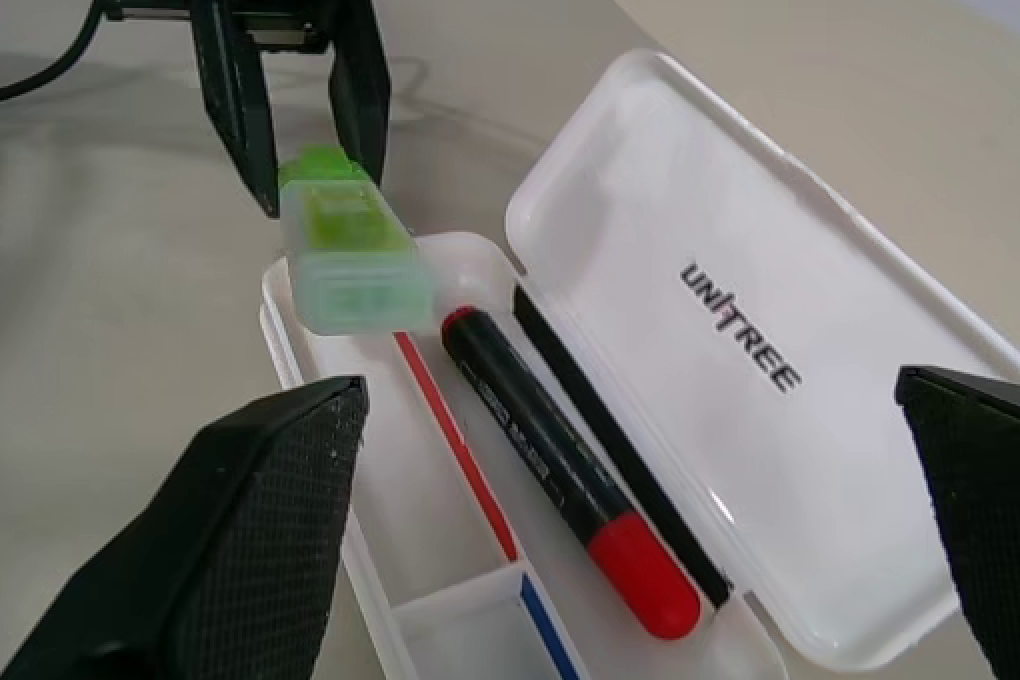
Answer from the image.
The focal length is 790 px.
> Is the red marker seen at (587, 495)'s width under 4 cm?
Yes
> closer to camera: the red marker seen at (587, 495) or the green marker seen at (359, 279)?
The green marker
